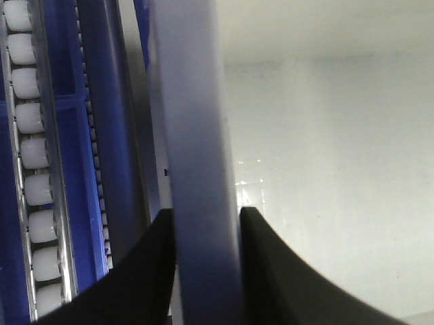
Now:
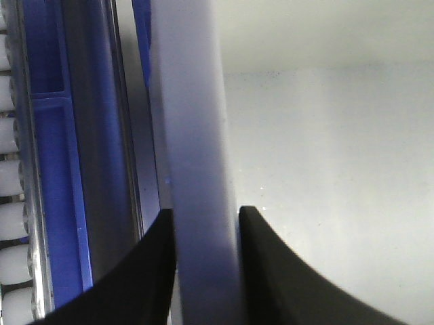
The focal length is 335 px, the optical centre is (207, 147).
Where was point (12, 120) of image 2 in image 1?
[38, 105]
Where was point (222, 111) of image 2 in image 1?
moved
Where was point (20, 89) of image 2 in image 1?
[44, 80]
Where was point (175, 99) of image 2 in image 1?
moved
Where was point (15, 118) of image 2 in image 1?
[40, 104]
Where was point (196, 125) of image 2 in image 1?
moved
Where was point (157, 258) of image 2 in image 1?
on the gripper
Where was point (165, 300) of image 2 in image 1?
on the gripper
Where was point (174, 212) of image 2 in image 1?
on the gripper
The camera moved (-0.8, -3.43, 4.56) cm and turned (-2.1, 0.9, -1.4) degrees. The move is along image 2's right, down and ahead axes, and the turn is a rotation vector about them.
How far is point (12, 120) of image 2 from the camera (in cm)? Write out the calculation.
Same point in image 1: (38, 105)
Lens distortion: small
With the camera's turn undone = (38, 105) rotated by (2.1, -0.9, 1.4) degrees = (32, 88)
Shift in y = 88 − 120 = -32 px
Pixels from centre = 88 − 147 = -59 px
Depth = (focal length × move down − pixels from centre × move ahead) ÷ shift = (335 × (-3.43) − (-59) × 4.56) ÷ (-32) = (-1149.05 − (-269.04)) ÷ (-32) = -880.01 ÷ (-32) = 27.5 cm
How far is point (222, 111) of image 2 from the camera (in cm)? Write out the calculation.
Same point in image 1: it moved, so can't triangulate
Depth by eye ≈ 8.9 cm
